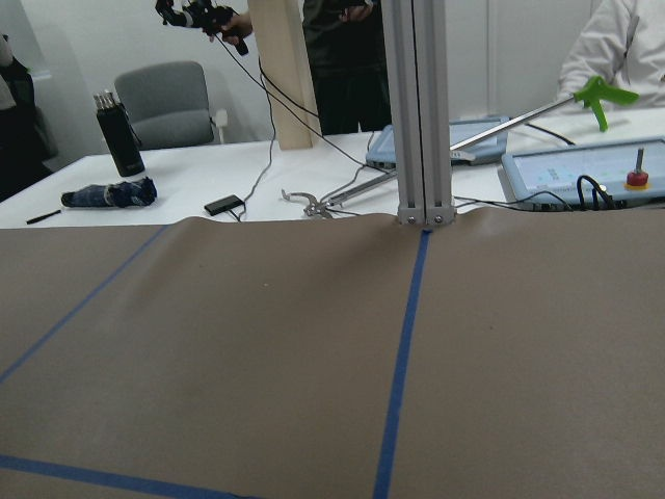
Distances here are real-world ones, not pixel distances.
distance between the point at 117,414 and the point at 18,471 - 0.075 meters.
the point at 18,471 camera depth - 0.347 meters.
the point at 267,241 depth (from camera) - 0.537 meters.
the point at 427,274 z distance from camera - 0.450 meters.
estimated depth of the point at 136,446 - 0.349 meters.
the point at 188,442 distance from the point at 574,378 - 0.279 meters.
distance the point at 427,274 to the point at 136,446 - 0.280 meters.
